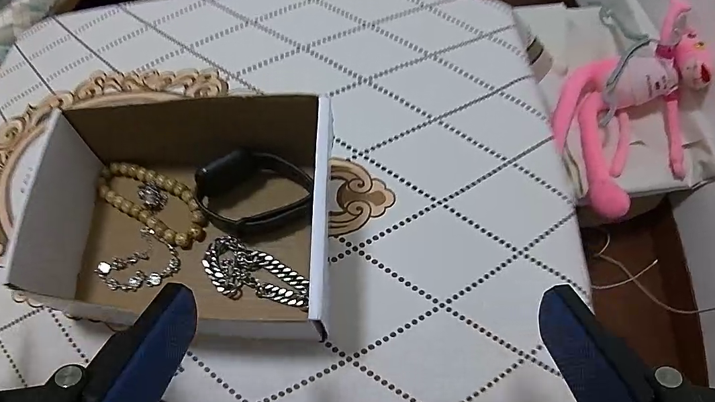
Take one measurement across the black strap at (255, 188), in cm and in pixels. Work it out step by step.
True size ≈ 5.2 cm
Endpoints: (242, 148), (269, 231)
Size in the image = √((269 - 242)² + (231 - 148)²) = 87 px
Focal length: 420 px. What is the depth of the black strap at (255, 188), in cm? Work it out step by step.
Distance from the camera = focal length × true size / size in the image = 420 × 5.2 / 87 = 25.1 cm
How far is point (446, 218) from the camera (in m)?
0.263
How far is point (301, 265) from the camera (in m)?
0.240
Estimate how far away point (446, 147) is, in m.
0.290
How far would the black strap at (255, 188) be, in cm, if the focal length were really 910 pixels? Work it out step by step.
Distance from the camera = focal length × true size / size in the image = 910 × 5.2 / 87 = 54.4 cm
